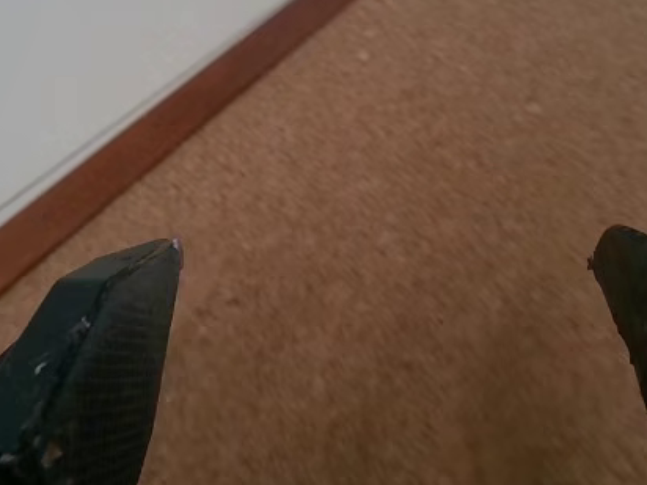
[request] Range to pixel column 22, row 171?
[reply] Around 199 millimeters.
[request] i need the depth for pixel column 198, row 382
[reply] Around 145 millimeters.
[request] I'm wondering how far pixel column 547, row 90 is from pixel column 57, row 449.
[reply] Around 172 millimeters.
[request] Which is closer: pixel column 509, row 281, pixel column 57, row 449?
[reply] Pixel column 57, row 449.
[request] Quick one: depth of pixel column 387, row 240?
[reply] Around 162 millimeters.
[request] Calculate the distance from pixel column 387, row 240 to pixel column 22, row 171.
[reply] Around 122 millimeters.
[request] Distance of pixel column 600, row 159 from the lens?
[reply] Around 172 millimeters.
